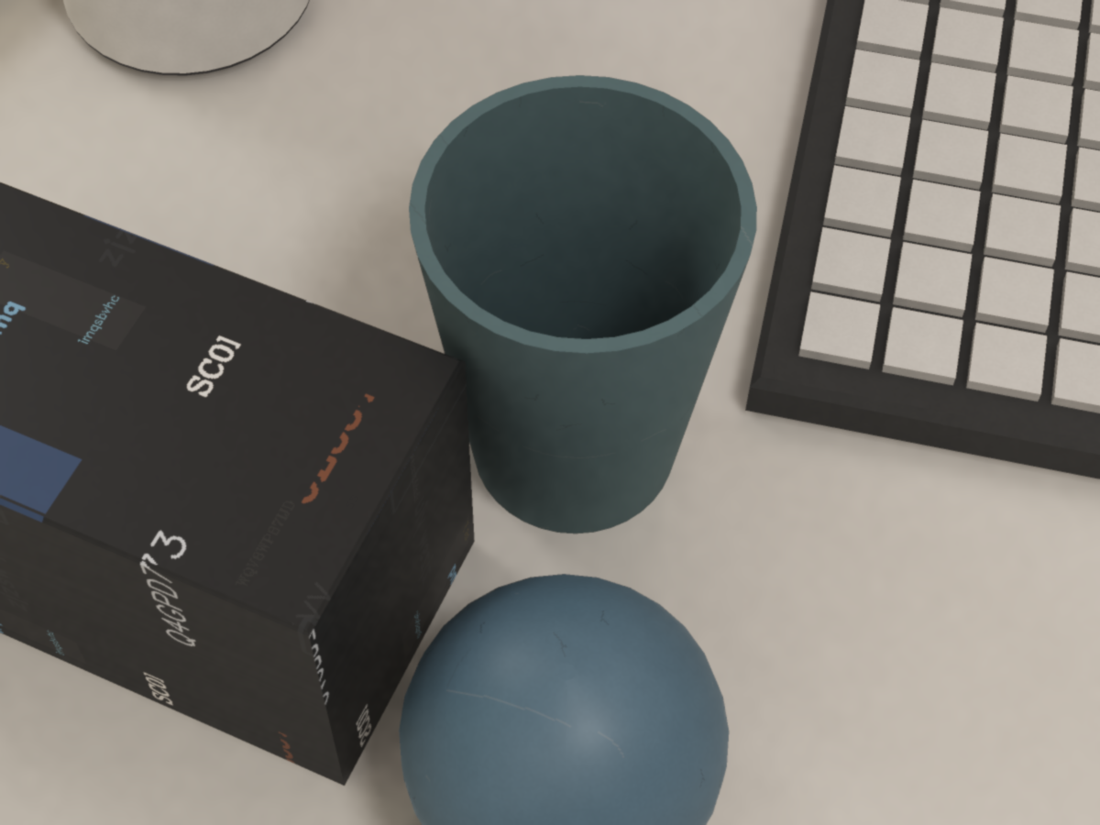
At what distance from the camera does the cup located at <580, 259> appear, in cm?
41.1 cm
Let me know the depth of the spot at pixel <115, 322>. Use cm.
35.8 cm
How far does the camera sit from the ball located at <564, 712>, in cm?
33.1 cm
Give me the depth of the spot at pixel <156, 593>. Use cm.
34.1 cm
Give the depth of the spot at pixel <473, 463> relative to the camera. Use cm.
42.9 cm
